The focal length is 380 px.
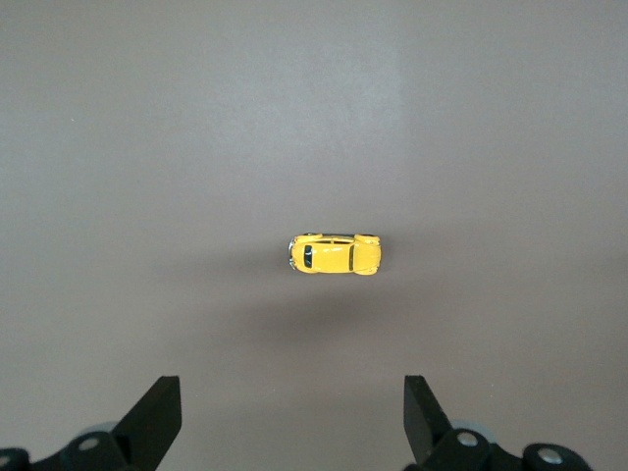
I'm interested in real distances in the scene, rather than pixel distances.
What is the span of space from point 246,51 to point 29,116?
0.861 feet

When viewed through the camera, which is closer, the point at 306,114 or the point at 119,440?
the point at 119,440

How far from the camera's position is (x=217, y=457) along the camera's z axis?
20.20 inches

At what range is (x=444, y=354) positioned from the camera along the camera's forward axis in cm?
49.1

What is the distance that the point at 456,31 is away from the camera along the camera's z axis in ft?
1.396

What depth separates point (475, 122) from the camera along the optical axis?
1.452ft

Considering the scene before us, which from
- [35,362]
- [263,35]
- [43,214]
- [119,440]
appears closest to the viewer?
[119,440]

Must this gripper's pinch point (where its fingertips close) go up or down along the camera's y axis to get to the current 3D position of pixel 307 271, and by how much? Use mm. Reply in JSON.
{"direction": "up", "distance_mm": 25}

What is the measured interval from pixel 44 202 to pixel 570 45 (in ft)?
2.104

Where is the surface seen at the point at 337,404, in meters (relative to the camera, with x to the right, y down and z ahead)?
(0.026, 0.218, 0.502)

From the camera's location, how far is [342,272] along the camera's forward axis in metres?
0.444

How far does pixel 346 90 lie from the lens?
43.5cm

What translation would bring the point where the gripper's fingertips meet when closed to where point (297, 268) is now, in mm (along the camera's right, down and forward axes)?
(-12, -29, 283)

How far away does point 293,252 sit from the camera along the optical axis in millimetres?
445

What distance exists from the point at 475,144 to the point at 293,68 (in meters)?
0.229

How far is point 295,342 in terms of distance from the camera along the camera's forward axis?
1.596 ft

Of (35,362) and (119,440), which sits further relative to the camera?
(35,362)

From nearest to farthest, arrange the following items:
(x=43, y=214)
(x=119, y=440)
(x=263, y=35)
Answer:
(x=119, y=440) < (x=263, y=35) < (x=43, y=214)

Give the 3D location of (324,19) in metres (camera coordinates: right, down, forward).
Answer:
(0.008, -0.246, 0.422)

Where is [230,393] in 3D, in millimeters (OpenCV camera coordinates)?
(-114, 202, 497)

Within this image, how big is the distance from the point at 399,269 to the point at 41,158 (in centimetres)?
44.8

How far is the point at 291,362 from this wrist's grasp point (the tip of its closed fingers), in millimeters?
341

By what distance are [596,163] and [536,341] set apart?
0.233m

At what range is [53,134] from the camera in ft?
1.444

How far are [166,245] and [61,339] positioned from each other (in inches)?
7.38

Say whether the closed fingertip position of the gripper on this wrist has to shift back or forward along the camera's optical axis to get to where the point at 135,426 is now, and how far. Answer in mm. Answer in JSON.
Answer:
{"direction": "back", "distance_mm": 50}
